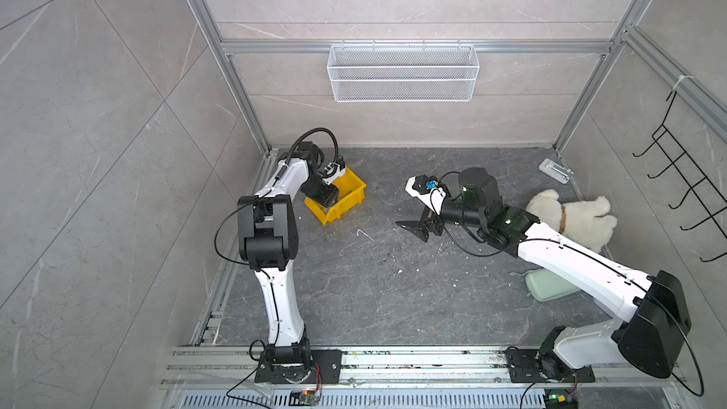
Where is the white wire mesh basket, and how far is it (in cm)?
(358, 76), 102.9 cm
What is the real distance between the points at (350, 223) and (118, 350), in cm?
59.6
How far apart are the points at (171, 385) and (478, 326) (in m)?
0.76
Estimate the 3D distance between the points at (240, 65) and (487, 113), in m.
0.87
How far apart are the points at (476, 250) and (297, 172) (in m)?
0.59
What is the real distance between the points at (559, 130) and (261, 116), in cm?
115.6
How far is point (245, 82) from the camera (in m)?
1.05
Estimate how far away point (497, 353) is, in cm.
78.0
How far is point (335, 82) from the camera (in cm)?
90.0
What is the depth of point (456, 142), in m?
1.27
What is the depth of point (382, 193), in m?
1.09
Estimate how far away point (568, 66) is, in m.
1.01
